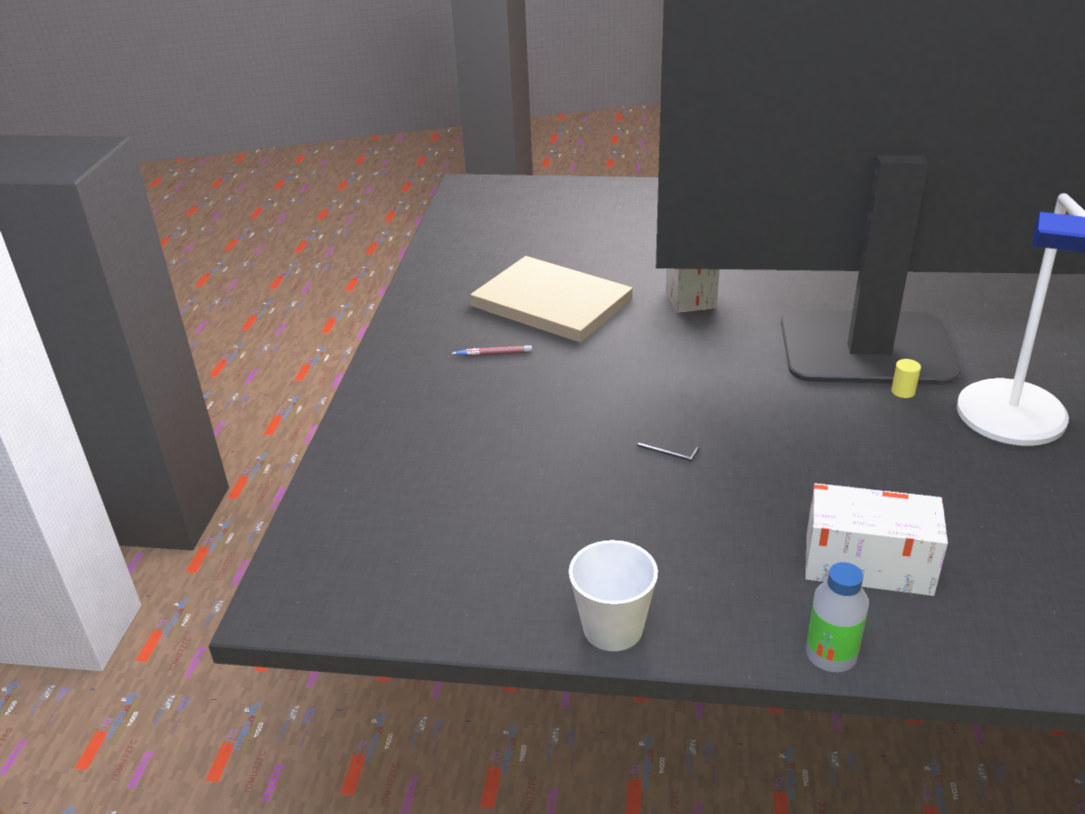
From the camera's viewpoint, is the box near (877, 537) closer in than the cylinder near (906, 378)? Reply YES or NO.

YES

From the camera's viewpoint, is the hex key near (670, 453) closer in than the pen near (495, 350)? Reply YES or NO.

YES

From the camera's viewpoint, is pixel (891, 291) closer in than pixel (30, 52)? Reply YES or NO.

YES

From the camera's viewpoint, is pixel (672, 286) closer in than pixel (1004, 74)? Reply YES or NO.

NO

distance from camera to pixel (1001, 424)?

around 4.1 feet

How far into the scene is pixel (892, 77), counting from the camera?

around 3.9 feet

Camera distance of pixel (665, 98)?

around 4.1 feet

